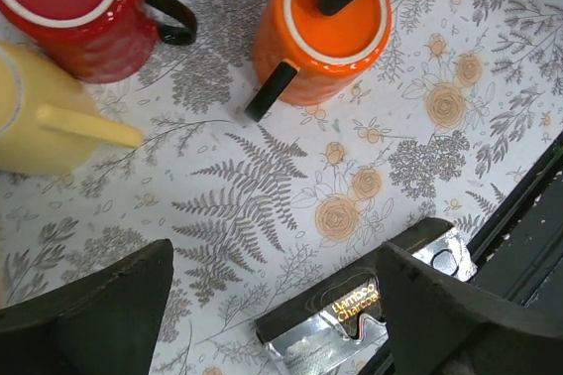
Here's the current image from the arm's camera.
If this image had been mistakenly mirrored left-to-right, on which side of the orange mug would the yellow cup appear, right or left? right
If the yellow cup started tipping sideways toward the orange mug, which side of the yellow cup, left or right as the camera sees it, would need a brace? right
